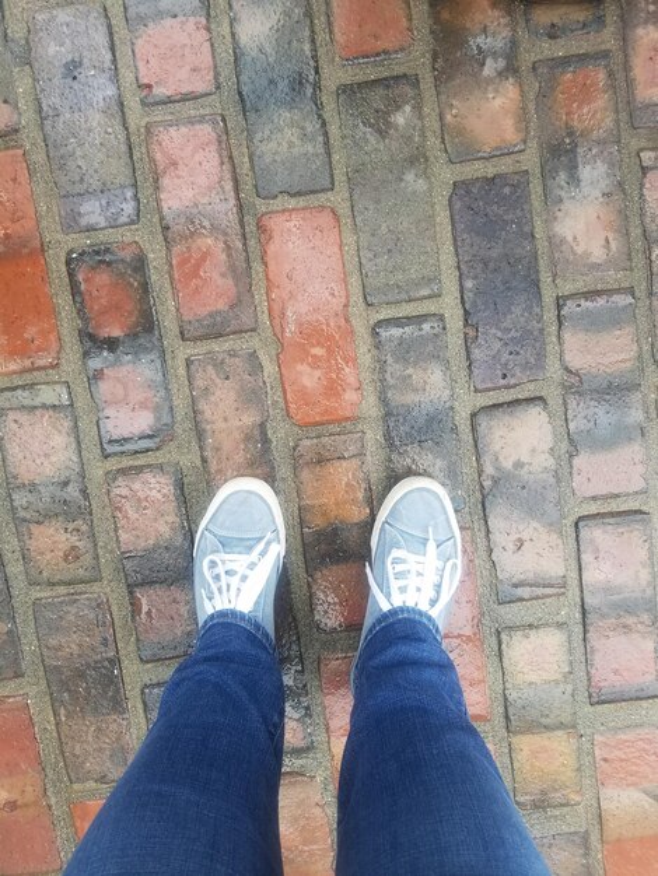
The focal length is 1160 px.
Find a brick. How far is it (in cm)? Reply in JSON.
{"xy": [389, 188], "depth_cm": 112.2}
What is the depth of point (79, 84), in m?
1.112
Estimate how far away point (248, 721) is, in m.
1.046
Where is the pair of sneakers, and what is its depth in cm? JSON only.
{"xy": [262, 550], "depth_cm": 117.9}
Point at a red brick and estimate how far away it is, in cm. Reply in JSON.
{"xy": [202, 225], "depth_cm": 113.0}
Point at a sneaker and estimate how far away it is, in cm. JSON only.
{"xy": [240, 552], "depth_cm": 117.2}
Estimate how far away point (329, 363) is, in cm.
115.1
